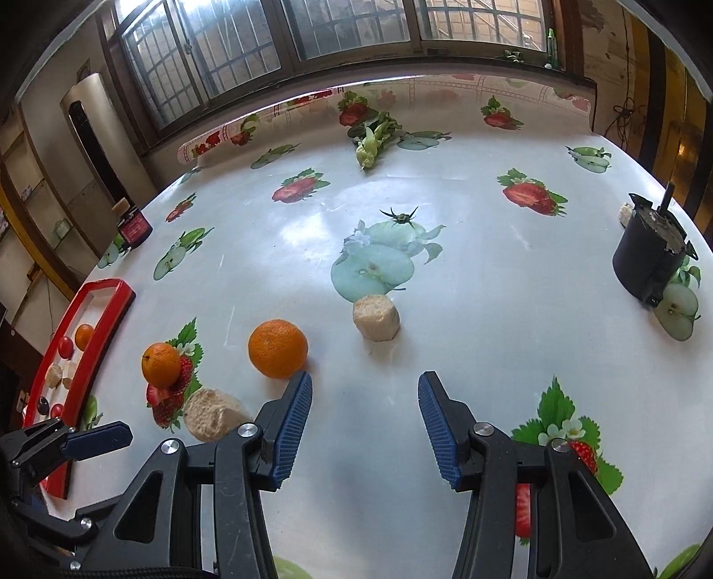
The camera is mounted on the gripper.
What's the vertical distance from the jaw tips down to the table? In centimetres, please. 1.9 cm
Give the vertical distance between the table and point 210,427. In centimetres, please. 2.7 cm
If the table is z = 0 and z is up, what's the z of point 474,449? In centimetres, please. 5.2 cm
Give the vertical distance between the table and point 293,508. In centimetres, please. 0.0 cm
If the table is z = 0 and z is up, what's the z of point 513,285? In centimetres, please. 0.0 cm
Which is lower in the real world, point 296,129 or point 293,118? point 296,129
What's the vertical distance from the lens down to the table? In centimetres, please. 14.2 cm
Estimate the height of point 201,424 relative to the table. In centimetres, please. 2.6 cm
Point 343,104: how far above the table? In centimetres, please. 4.6 cm
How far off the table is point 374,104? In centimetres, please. 3.7 cm
